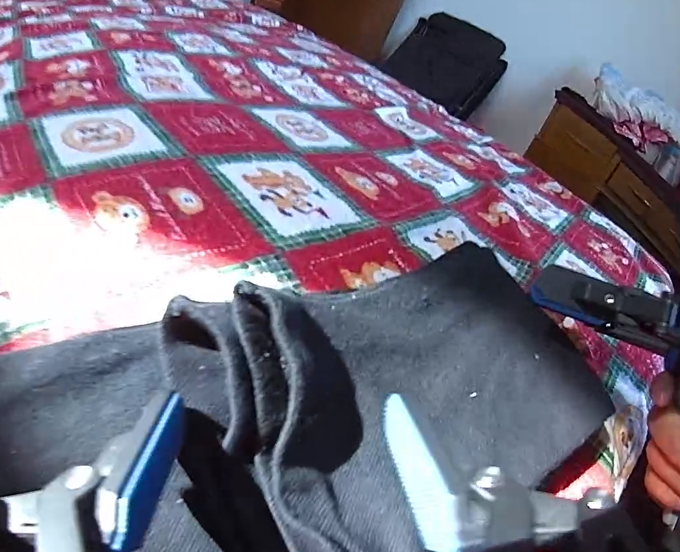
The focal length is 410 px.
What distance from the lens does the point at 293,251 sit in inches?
8.63

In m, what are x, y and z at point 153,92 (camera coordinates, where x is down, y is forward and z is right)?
(-0.169, 0.309, -0.163)

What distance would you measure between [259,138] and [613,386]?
0.333m

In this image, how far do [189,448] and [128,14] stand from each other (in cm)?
70.9

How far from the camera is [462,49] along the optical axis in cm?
190.6

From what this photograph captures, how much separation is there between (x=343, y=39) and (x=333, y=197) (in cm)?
256.1

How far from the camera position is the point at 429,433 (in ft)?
0.308

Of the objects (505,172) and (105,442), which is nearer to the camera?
(105,442)

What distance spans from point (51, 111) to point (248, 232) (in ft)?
0.645

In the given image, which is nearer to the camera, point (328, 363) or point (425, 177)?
point (328, 363)

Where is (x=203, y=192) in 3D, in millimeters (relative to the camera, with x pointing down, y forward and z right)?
(-50, 225, -80)

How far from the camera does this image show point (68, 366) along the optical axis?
0.352ft

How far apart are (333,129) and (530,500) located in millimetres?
384

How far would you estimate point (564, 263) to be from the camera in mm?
330

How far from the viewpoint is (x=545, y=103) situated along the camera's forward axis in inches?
70.63

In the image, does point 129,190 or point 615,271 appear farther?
point 615,271

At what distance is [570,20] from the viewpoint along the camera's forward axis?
5.002ft

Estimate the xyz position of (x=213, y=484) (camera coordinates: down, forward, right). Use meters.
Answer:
(0.063, 0.106, -0.037)

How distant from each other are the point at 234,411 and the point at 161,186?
152 millimetres

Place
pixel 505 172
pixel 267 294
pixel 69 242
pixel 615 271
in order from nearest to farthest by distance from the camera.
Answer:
1. pixel 267 294
2. pixel 69 242
3. pixel 615 271
4. pixel 505 172

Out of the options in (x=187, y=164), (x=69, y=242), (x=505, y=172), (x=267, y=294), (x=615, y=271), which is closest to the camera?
(x=267, y=294)

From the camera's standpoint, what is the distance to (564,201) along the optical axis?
1.507 ft

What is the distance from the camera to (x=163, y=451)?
80mm
